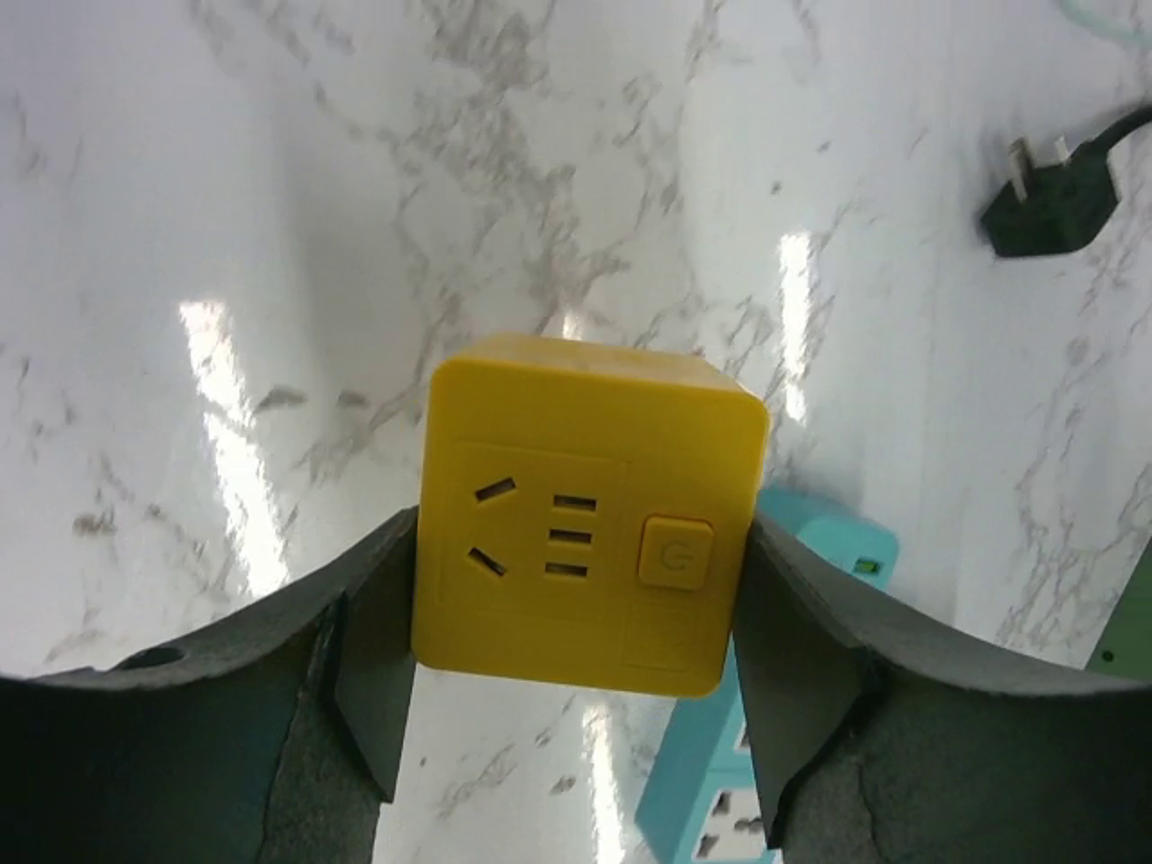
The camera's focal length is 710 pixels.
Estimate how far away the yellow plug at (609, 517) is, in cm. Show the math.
Physical size ≈ 5.6 cm
Edge pixels: (421, 495), (745, 533)
Size in pixels = √((745 - 421)² + (533 - 495)²) = 326 px
Distance = focal length · physical size / size in pixels = 710 · 5.6 / 326 = 12.2 cm
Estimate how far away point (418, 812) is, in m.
0.26
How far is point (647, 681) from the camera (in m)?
0.13
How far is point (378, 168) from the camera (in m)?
0.20
